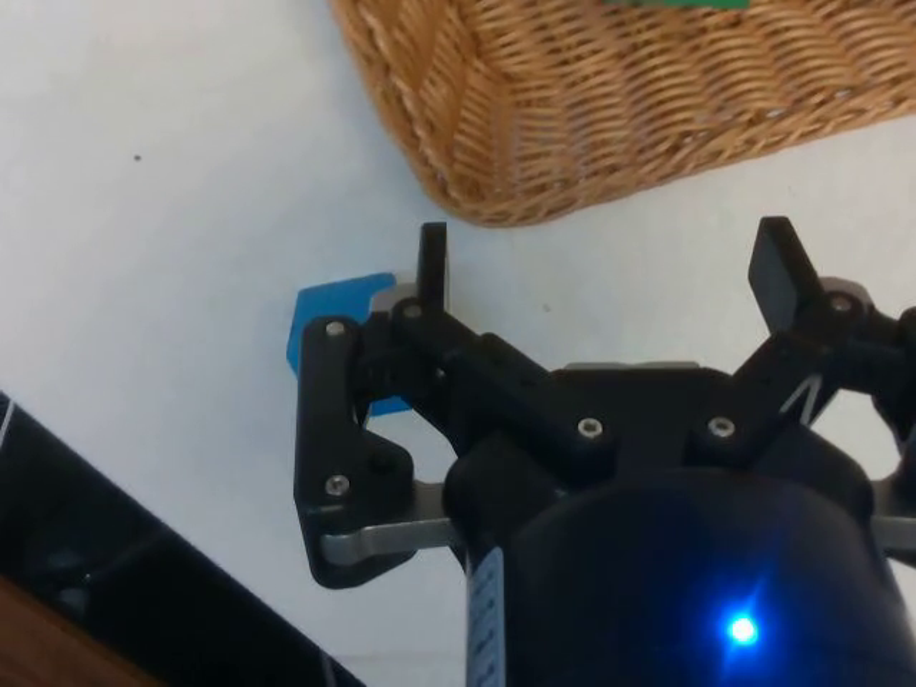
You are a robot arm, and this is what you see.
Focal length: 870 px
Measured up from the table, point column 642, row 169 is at 61 mm.
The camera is 349 mm above the table.
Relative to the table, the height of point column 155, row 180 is 0 mm.
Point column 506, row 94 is 17 mm above the table.
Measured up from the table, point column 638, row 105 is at 34 mm.
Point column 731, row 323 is 0 mm above the table.
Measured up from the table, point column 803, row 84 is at 49 mm.
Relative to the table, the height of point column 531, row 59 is 15 mm.
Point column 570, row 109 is 25 mm above the table.
